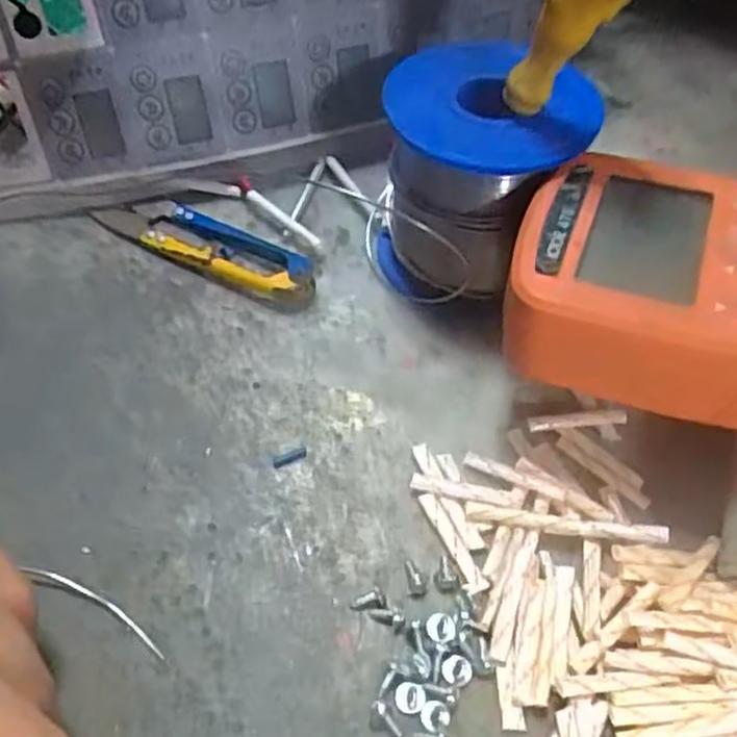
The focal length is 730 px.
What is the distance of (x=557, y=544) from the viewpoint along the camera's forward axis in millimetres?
200

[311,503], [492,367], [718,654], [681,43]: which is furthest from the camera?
[681,43]

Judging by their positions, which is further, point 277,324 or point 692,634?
point 277,324

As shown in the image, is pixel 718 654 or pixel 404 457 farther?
pixel 404 457

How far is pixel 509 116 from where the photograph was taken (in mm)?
215

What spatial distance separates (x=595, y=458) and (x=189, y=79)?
0.625 ft

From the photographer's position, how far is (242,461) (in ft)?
0.705

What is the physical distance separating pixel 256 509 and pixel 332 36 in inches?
6.85

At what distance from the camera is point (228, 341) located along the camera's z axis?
242mm

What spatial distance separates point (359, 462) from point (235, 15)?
16.1cm

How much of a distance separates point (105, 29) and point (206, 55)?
3.4cm

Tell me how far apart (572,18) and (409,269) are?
96mm

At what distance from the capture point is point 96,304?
24.9 centimetres

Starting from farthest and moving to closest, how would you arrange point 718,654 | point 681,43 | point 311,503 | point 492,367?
point 681,43, point 492,367, point 311,503, point 718,654

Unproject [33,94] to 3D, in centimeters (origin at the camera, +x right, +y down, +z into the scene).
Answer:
(-11.6, -9.5, 25.2)

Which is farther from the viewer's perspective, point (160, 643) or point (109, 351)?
point (109, 351)

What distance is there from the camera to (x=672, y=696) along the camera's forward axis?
17.2cm

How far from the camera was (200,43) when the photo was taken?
254 millimetres

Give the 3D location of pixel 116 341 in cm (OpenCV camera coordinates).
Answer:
(-8.4, -0.9, 24.1)

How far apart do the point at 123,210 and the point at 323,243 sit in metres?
0.079

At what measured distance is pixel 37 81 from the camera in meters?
0.251

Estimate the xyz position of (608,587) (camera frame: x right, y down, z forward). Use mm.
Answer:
(62, 57, 189)

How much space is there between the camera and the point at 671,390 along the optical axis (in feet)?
0.606
